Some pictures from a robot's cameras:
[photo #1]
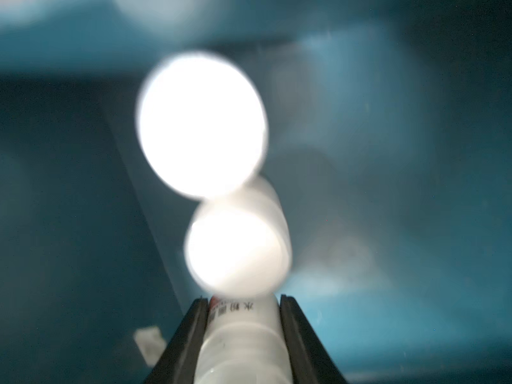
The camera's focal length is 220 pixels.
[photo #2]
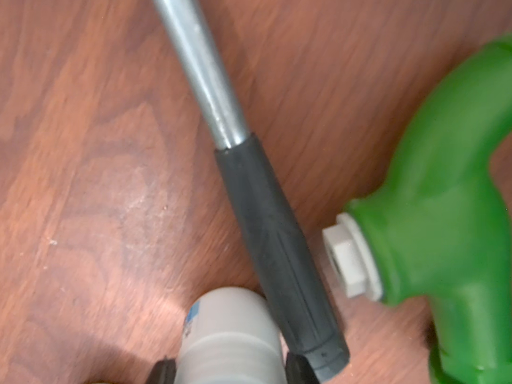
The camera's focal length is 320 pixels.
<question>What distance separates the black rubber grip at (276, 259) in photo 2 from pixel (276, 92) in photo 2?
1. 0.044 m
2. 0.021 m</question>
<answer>1. 0.044 m</answer>
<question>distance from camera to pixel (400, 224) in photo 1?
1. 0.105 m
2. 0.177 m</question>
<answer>1. 0.105 m</answer>
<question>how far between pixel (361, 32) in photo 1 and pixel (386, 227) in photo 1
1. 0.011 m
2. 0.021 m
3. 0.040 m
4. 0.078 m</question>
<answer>4. 0.078 m</answer>
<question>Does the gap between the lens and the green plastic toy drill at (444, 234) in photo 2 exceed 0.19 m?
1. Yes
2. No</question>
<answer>2. No</answer>
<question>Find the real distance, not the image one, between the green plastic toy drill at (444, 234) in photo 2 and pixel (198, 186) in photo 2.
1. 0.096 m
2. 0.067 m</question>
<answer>2. 0.067 m</answer>
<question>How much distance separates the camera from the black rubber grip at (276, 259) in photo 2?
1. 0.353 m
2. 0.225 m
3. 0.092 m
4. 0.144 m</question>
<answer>3. 0.092 m</answer>
